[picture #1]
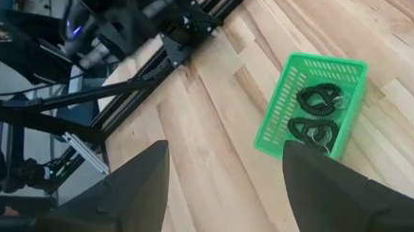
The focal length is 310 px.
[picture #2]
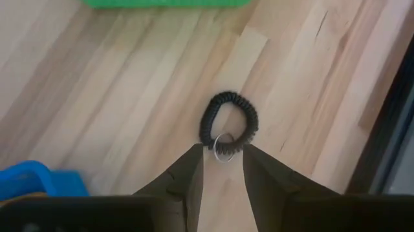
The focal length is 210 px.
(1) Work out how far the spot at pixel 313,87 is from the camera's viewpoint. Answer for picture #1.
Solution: 45.9 cm
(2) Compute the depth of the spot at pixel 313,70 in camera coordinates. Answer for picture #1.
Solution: 46.0 cm
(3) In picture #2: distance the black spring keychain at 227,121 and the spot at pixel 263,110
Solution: 3.3 cm
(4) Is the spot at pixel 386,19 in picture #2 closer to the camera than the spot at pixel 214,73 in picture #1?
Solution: yep
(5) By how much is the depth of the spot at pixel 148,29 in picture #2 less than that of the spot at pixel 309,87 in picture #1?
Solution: 29.5 cm
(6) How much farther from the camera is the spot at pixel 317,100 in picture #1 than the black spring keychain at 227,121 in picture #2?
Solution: 28.5 cm
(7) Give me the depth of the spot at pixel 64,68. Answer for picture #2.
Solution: 15.4 cm
